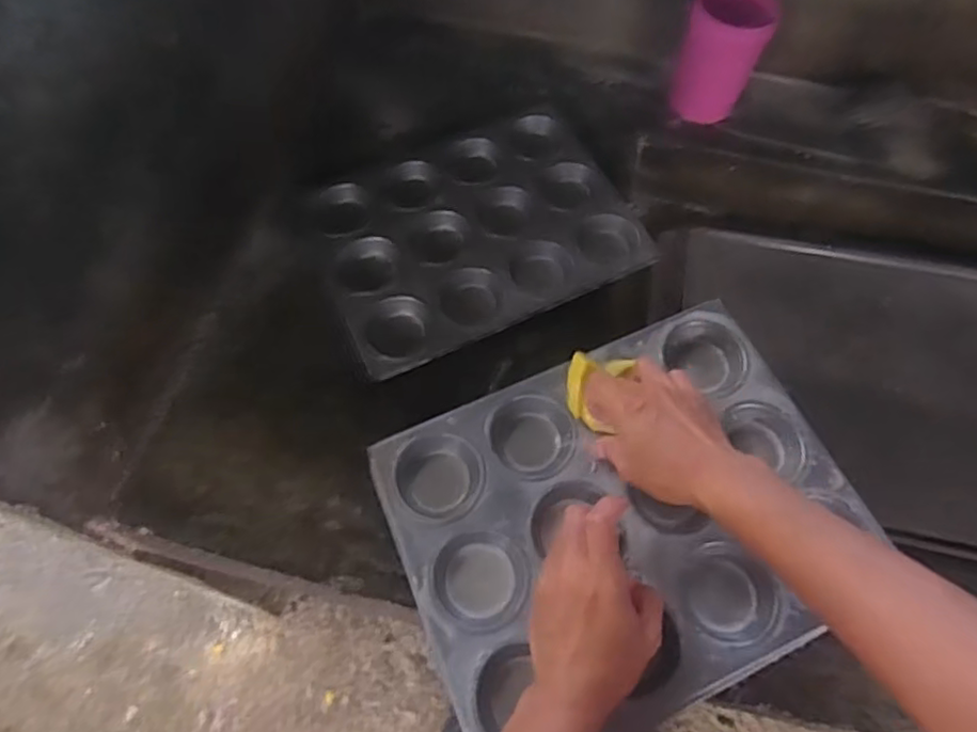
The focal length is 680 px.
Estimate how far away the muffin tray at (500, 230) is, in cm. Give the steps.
Edges: (331, 302), (612, 183)
True size ≈ 32.3 cm
Size in pixels = √((612 − 331)² + (302 − 183)²) = 305 px
Depth = focal length × true size ÷ size in pixels = 680 × 32.3 ÷ 305 = 72.0 cm
